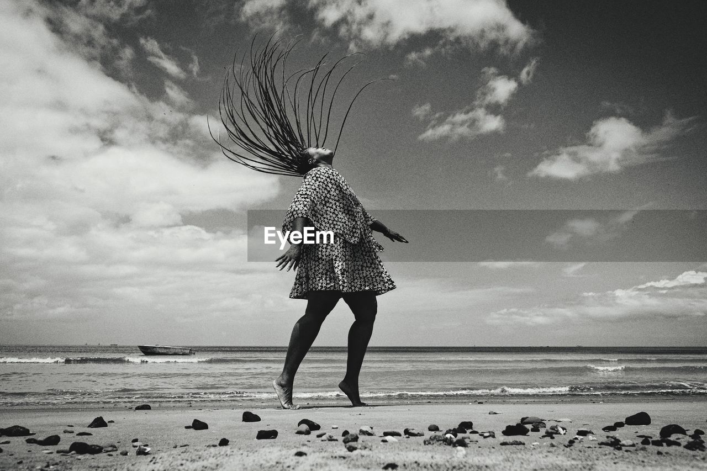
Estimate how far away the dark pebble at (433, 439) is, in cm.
196.1
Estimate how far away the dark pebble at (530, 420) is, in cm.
255.0
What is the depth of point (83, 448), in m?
1.831
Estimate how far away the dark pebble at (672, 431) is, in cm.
215.2
